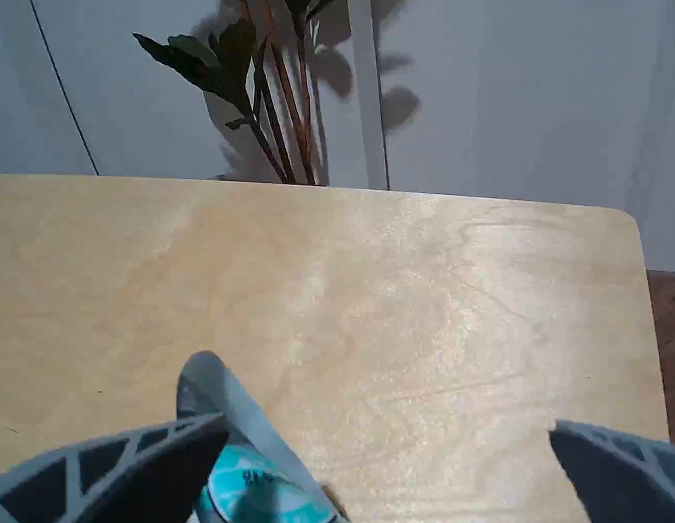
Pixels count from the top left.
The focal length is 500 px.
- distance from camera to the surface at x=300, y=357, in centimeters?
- 26.9 centimeters
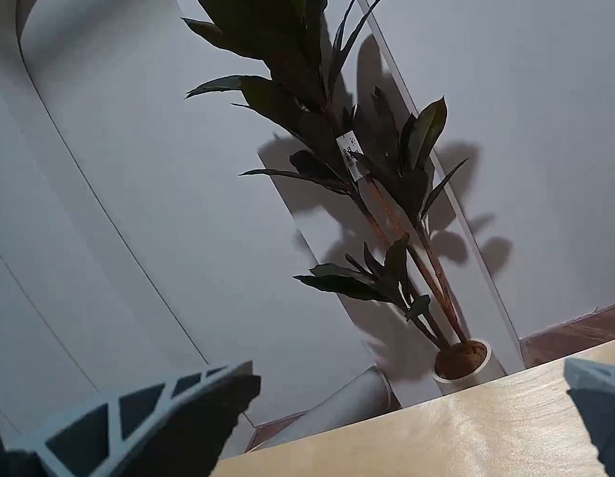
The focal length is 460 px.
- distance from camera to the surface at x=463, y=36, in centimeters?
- 137.6 centimeters
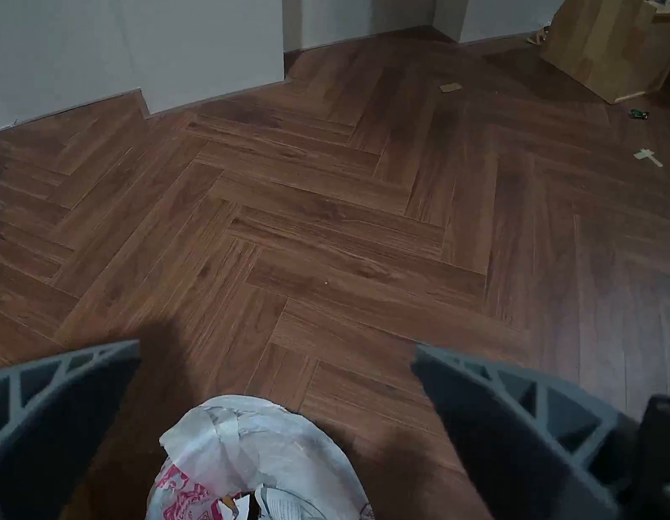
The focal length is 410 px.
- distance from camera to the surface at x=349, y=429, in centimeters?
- 72.3 centimeters
